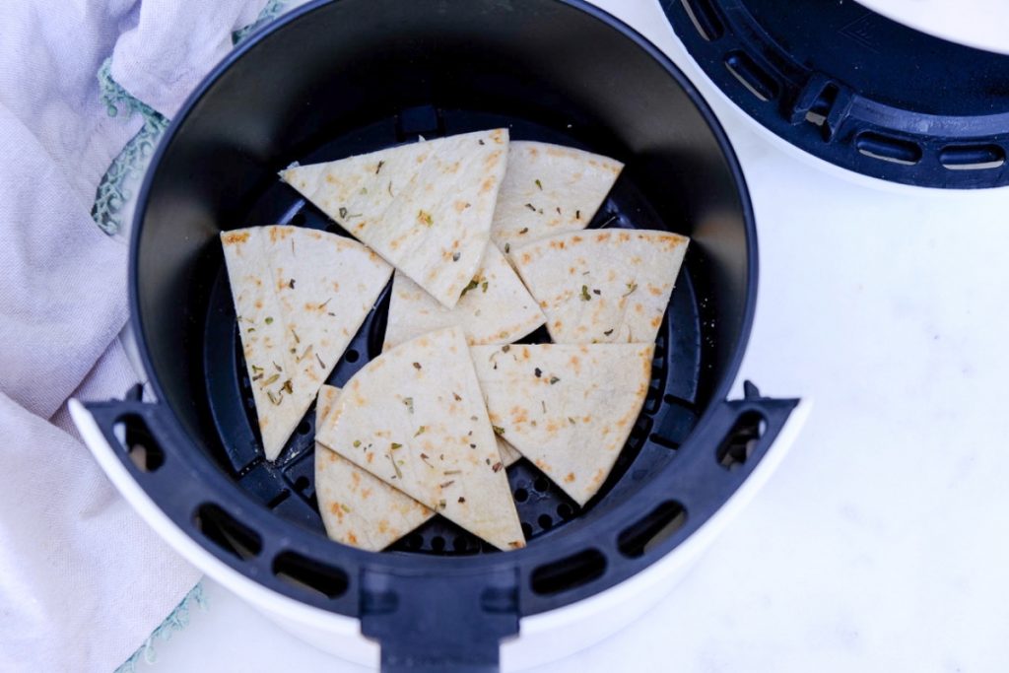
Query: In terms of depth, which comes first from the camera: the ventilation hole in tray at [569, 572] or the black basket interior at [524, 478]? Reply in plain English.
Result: The ventilation hole in tray is nearer.
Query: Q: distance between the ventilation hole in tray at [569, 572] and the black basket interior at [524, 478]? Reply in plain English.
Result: They're about 8.6cm apart.
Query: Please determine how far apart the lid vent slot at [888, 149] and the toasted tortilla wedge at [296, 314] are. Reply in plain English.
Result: That's roughly 21.9cm.
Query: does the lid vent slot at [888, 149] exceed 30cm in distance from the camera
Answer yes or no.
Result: yes
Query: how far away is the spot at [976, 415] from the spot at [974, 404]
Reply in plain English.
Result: Just about 0.4cm.
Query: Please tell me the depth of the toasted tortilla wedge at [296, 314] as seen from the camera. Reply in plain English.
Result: It's 53.6cm away.
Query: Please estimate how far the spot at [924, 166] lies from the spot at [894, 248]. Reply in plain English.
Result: Somewhere around 4.2cm.
